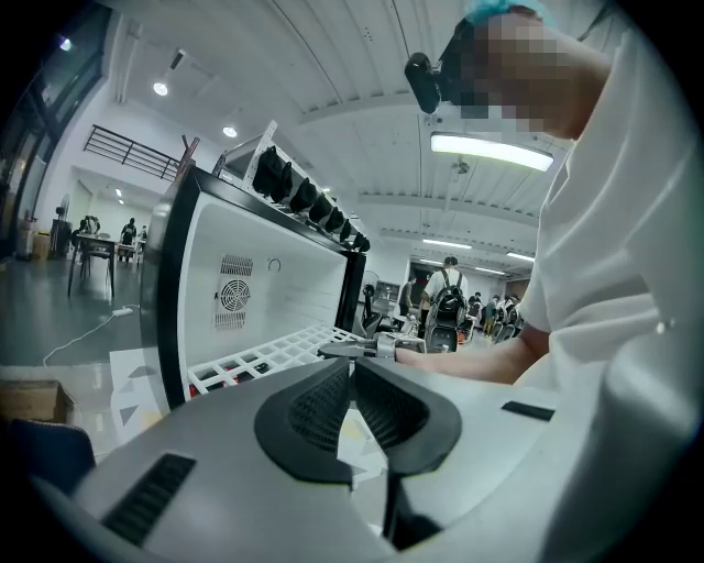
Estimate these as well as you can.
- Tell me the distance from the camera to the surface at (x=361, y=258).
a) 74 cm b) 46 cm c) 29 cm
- b
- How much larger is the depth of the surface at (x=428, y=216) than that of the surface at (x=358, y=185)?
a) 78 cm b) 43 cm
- b
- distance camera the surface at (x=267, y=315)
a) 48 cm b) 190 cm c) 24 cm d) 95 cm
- a
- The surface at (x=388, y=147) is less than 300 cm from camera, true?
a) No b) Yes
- b
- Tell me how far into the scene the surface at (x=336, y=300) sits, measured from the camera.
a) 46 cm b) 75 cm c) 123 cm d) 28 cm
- a
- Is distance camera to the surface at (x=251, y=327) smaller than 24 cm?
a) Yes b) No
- b
